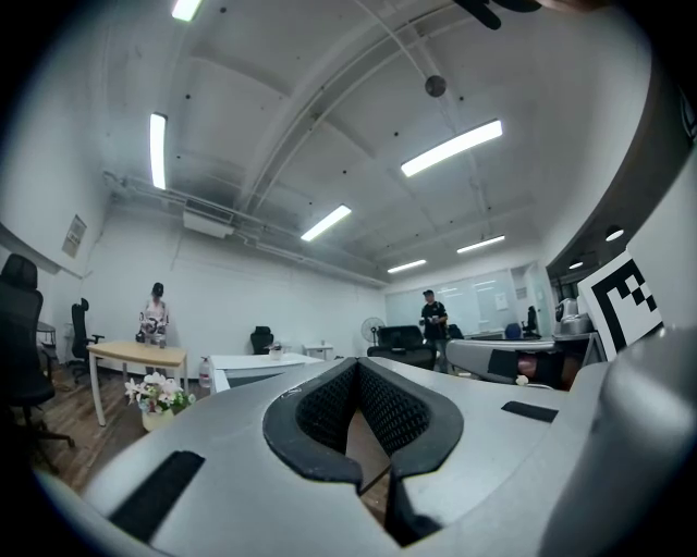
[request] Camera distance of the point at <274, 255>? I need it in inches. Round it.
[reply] Roughly 148 in
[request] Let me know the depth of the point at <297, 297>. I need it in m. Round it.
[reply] Roughly 3.96 m
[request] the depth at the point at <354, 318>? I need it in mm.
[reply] Roughly 5178 mm
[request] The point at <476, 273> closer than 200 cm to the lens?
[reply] No
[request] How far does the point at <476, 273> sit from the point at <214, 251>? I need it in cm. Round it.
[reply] Roughly 675 cm
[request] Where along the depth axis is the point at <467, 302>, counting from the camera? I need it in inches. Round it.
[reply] Roughly 170 in
